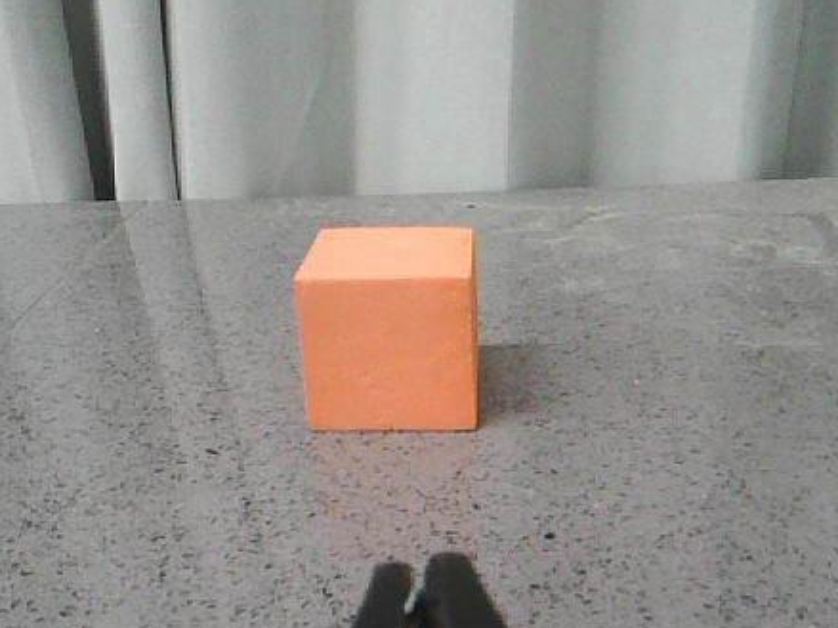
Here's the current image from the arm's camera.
- the orange cube width (real): 0.061 metres.
